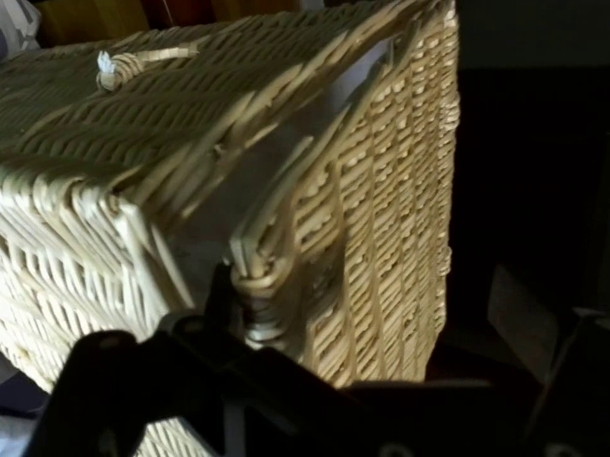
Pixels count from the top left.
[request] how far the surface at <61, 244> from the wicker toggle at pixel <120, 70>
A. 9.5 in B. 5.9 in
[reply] B
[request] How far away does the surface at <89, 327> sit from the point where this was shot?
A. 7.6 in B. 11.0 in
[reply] B
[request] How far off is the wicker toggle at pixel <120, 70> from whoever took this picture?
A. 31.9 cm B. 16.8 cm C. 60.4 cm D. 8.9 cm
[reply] A
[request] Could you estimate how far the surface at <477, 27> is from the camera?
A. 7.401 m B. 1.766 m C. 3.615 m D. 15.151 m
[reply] B
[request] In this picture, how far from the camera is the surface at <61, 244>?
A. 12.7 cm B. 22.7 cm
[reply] B
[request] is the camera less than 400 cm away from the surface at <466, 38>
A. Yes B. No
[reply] A
